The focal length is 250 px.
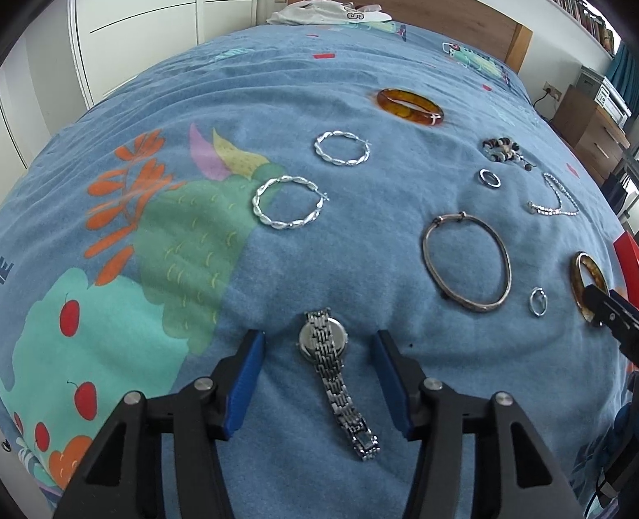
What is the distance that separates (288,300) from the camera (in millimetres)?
112

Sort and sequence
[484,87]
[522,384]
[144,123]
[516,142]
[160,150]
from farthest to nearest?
[484,87] → [516,142] → [144,123] → [160,150] → [522,384]

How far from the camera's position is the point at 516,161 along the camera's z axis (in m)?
0.210

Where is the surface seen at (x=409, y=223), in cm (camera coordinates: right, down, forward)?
(5.3, -2.2, 14.3)

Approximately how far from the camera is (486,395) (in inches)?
3.62

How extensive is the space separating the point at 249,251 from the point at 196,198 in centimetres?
5.4

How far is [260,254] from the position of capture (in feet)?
0.402

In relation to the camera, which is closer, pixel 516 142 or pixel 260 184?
pixel 260 184

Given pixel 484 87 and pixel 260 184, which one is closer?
pixel 260 184

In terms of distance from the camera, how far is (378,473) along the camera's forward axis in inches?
2.89

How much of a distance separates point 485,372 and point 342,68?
36.1 centimetres

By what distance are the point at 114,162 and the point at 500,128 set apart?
46.3cm

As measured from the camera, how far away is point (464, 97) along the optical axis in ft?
1.037

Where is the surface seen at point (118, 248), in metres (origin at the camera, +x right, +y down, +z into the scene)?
(-0.122, -0.008, 0.118)

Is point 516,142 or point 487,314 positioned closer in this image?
point 487,314

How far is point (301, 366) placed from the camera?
9.8cm

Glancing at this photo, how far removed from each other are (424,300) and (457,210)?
7.8cm

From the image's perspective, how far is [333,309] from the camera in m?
0.113

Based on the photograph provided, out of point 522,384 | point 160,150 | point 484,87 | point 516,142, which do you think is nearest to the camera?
point 522,384

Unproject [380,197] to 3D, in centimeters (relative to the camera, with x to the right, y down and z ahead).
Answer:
(3.8, -3.8, 15.0)

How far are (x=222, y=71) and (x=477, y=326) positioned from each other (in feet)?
1.257

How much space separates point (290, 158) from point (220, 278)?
0.092 meters

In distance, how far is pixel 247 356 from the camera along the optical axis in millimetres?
88
